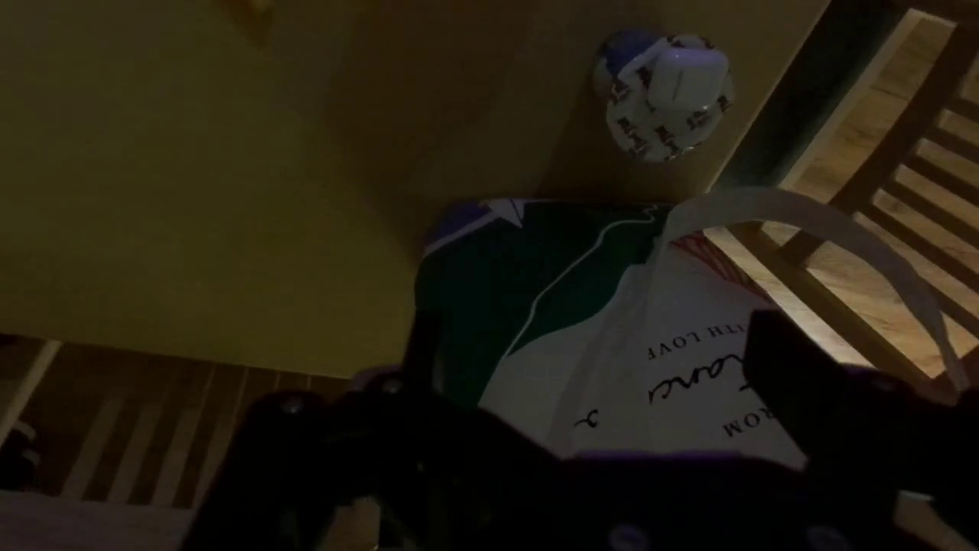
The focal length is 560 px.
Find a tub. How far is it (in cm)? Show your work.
Pixel: (639, 125)
Edge pixels: (657, 162), (667, 36)
Apparent size = √((667 - 657)² + (162 - 36)²) = 126 px
Physical size ≈ 9.5 cm
Distance from the camera = focal length · physical size / apparent size = 560 · 9.5 / 126 = 42.2 cm
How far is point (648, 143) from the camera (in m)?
0.44
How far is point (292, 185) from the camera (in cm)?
50.3
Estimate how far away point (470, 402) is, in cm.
39.5
